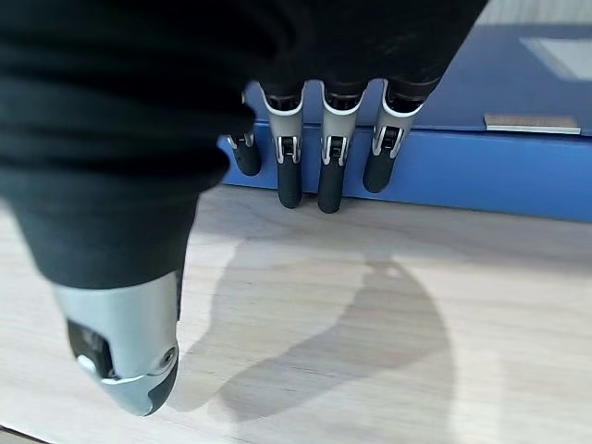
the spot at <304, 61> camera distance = 7.2 centimeters
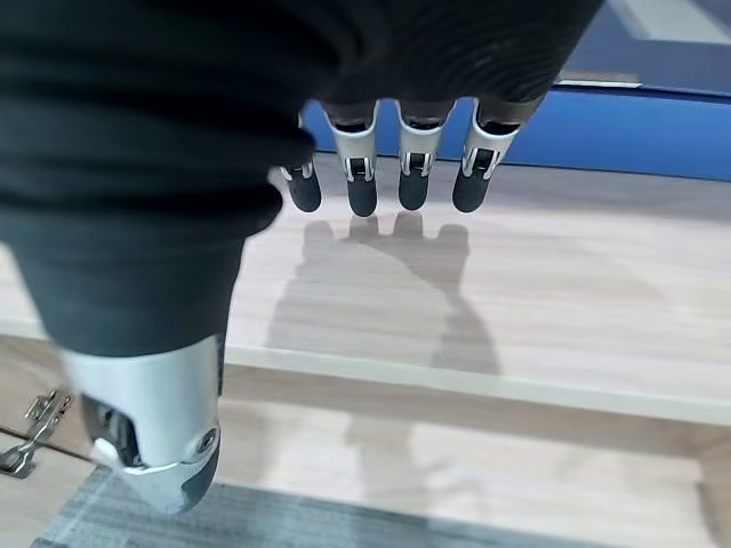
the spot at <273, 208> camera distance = 7.1 centimeters
